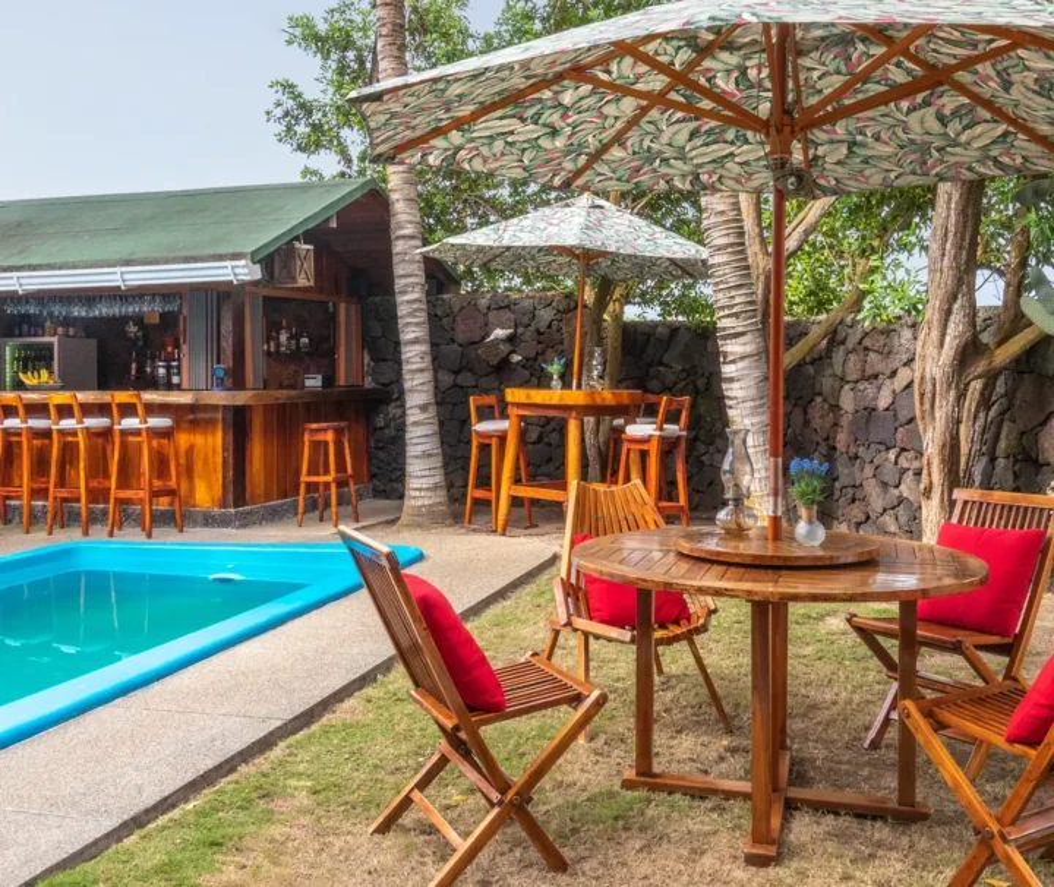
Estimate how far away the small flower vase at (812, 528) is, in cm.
333.8
